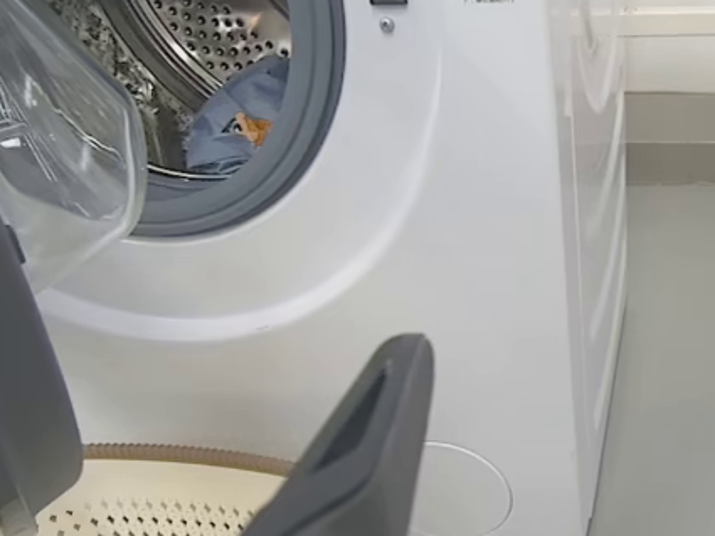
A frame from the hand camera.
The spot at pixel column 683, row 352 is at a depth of 0.815 m.
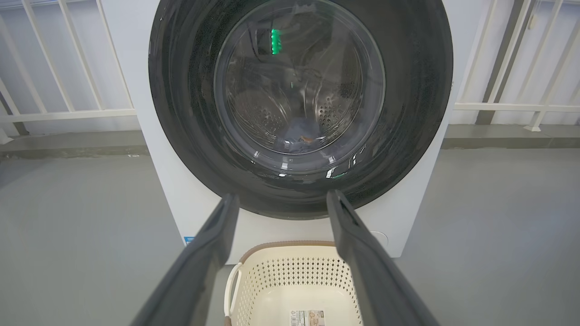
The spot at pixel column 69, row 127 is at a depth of 1.150 m.
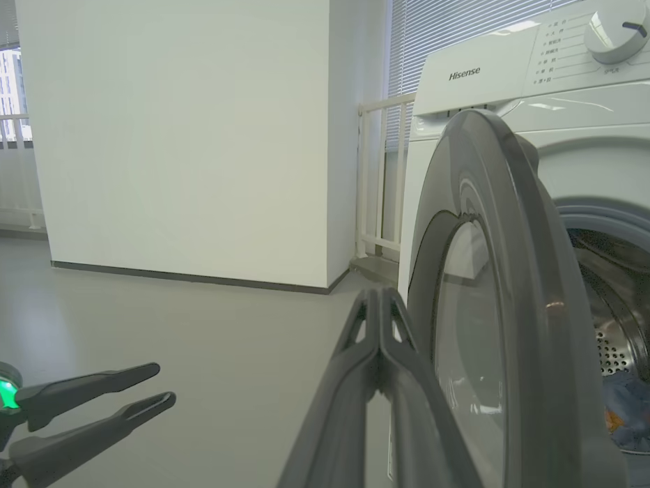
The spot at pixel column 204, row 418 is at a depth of 0.869 m.
